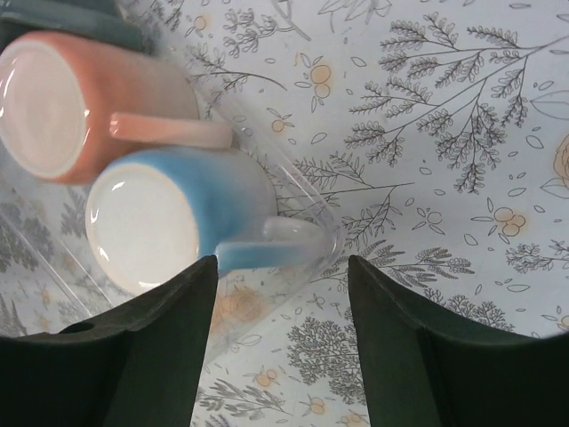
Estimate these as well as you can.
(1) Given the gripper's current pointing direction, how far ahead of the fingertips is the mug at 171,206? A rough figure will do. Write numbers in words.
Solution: Three centimetres.
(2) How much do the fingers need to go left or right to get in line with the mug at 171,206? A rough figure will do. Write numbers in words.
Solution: Five centimetres left.
